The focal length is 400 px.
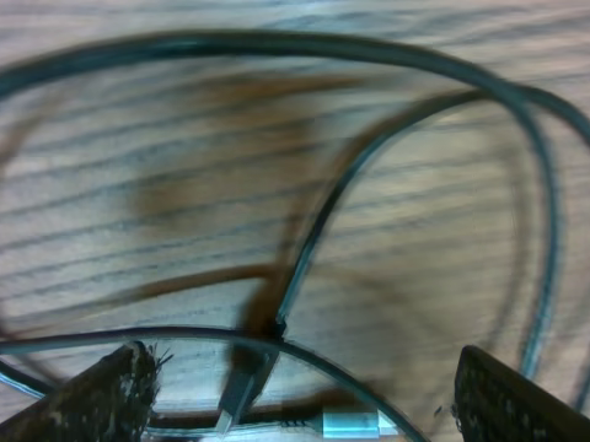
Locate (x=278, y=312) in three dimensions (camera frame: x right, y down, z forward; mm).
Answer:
(-6, 32, 139)

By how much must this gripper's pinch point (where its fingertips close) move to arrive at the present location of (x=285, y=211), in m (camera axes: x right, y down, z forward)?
(-0.007, -0.037, 0.034)

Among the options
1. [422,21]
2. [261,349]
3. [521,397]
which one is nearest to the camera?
[521,397]

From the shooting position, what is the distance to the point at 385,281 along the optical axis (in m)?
0.14

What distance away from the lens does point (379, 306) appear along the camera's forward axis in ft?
0.47

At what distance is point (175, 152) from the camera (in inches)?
4.74

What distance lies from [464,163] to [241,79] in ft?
0.25

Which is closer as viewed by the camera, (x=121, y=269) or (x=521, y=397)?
(x=521, y=397)

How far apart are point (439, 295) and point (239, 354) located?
75 mm

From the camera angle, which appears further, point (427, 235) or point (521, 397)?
point (427, 235)

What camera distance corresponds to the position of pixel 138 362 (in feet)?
0.28

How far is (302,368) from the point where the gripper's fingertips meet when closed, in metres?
0.06

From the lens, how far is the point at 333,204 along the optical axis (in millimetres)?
130

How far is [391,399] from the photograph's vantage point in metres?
0.15

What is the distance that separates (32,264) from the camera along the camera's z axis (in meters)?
0.12

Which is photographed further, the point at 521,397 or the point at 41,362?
the point at 41,362

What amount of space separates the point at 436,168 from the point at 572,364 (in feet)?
0.35

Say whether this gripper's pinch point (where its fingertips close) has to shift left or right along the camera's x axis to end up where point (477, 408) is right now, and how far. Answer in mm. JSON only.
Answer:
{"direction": "right", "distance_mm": 35}

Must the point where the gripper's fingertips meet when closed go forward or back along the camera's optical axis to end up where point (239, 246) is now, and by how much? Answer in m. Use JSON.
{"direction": "forward", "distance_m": 0.036}

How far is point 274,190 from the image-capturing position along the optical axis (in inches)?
4.99

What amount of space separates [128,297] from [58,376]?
3.8cm

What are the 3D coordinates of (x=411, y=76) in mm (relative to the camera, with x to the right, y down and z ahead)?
(36, -45, 121)

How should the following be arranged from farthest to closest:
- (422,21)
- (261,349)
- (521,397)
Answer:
(261,349)
(422,21)
(521,397)

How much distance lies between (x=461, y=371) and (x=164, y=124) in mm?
103

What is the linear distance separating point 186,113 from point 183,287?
5.6 cm

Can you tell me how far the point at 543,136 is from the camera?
0.13 meters

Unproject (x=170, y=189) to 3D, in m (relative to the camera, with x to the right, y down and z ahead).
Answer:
(-0.038, -0.010, 0.123)
